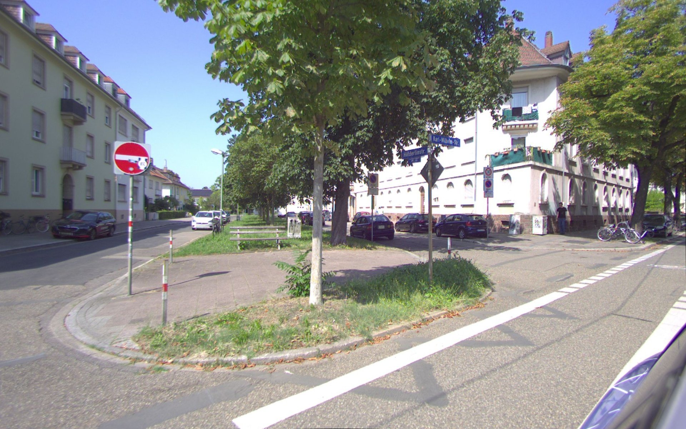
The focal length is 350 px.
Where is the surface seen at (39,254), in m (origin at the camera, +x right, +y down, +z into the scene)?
(-10.39, 1.46, 12.35)

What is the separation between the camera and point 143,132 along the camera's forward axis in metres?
42.5

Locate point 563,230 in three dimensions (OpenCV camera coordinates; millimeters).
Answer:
(13331, 1120, 20947)

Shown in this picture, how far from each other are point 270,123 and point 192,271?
5.30m

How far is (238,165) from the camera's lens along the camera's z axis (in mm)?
22551

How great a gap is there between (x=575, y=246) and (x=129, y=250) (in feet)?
60.2

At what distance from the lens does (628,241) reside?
1745cm

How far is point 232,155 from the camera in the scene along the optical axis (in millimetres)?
21449

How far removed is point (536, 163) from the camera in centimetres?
2049

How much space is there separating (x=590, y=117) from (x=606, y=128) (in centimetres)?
93

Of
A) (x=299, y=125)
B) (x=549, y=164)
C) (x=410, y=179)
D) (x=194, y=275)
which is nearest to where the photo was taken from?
(x=299, y=125)

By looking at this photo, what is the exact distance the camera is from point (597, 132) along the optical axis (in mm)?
16511

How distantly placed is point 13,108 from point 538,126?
103 ft

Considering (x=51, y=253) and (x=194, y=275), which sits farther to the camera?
(x=51, y=253)

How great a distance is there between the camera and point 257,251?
12.0 metres

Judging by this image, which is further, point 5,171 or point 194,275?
point 5,171

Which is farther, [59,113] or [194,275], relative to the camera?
[59,113]

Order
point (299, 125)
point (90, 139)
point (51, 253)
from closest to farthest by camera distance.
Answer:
point (299, 125) → point (51, 253) → point (90, 139)

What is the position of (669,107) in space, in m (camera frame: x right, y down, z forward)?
(17.23, -5.17, 18.48)

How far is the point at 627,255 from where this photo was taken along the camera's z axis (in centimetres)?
1304

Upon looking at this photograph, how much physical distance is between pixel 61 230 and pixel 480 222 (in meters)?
22.2

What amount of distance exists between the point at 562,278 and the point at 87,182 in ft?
107

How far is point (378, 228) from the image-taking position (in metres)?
19.0
